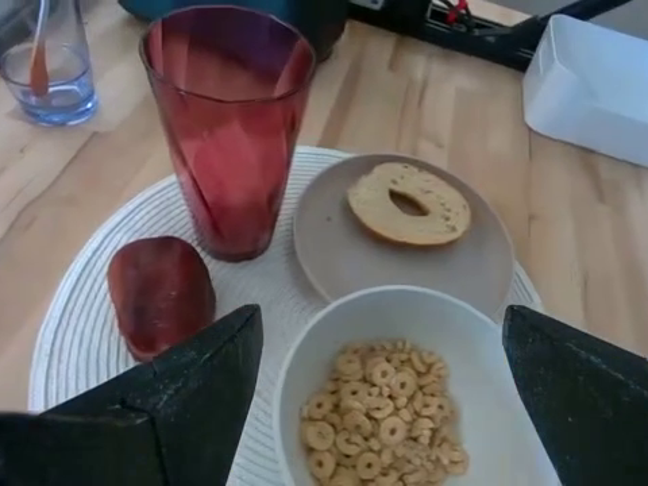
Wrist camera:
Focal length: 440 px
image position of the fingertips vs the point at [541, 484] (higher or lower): Higher
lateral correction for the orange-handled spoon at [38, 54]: Left by 25 cm
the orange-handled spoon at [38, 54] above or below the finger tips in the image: Above
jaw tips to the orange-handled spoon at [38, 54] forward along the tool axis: 27 cm
